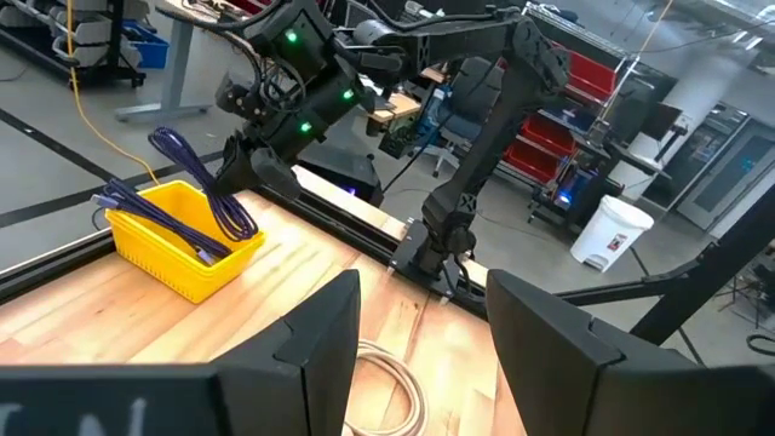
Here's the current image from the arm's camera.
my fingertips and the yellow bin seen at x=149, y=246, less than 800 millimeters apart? yes
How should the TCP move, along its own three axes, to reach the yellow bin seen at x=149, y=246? left: 288 millimeters, down: 124 millimeters, forward: 312 millimeters
